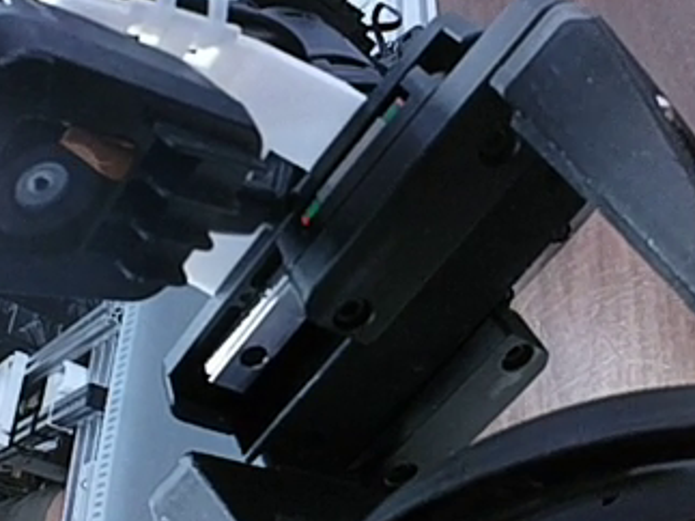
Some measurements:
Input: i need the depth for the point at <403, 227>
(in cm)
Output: 12.4 centimetres
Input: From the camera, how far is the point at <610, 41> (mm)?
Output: 101 millimetres
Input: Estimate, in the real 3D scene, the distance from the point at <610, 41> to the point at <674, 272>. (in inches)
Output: 1.4 inches
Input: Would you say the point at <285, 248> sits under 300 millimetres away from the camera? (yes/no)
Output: Yes
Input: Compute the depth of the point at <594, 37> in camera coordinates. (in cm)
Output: 10.2 centimetres
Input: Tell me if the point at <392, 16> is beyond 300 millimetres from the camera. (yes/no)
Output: Yes
